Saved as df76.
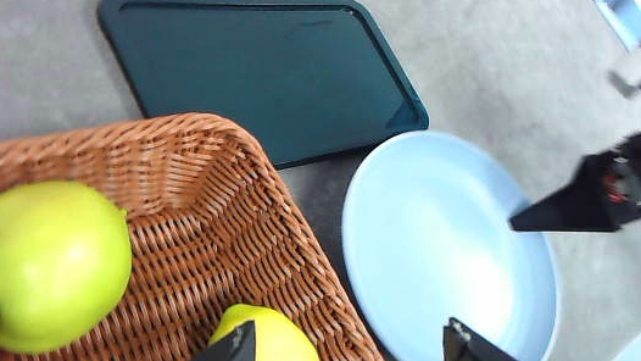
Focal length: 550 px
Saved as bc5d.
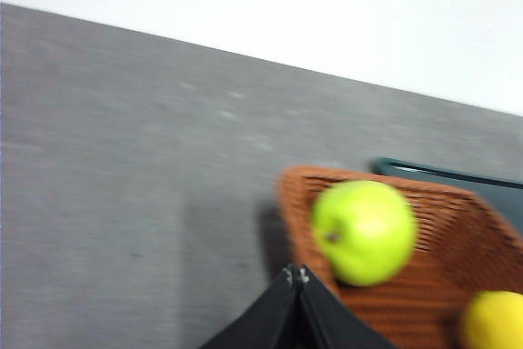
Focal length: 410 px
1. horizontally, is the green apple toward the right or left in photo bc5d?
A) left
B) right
B) right
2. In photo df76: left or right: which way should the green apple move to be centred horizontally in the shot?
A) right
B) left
A) right
